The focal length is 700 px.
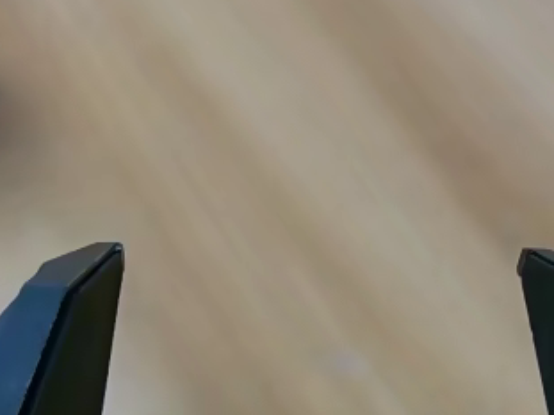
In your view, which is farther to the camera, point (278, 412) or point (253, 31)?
point (253, 31)

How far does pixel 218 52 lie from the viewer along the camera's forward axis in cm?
29.4

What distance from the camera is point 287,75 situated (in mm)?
295

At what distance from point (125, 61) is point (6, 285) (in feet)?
0.348

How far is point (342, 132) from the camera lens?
0.934ft

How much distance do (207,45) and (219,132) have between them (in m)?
0.045

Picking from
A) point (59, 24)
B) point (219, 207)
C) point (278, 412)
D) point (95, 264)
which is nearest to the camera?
point (95, 264)

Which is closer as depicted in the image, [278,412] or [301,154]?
[278,412]

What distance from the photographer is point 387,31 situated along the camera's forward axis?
0.321 meters

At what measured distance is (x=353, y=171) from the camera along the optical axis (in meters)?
0.275

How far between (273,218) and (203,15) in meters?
0.103

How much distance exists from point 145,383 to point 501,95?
200 mm

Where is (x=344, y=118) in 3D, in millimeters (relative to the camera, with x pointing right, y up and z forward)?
(27, 36, 288)

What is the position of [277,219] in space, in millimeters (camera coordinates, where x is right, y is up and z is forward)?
(0, -4, 257)

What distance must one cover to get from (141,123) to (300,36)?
0.280ft

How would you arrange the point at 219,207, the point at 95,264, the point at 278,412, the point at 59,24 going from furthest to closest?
1. the point at 59,24
2. the point at 219,207
3. the point at 278,412
4. the point at 95,264

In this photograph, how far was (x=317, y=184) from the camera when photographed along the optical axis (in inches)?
10.58

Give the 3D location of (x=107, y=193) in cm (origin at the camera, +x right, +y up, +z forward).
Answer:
(-6.0, 0.5, 24.9)

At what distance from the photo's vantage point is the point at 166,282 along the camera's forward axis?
0.235 metres

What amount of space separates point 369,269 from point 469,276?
0.038 meters

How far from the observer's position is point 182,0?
1.005 feet

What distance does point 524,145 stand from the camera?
0.300 meters

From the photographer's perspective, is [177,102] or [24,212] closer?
[24,212]
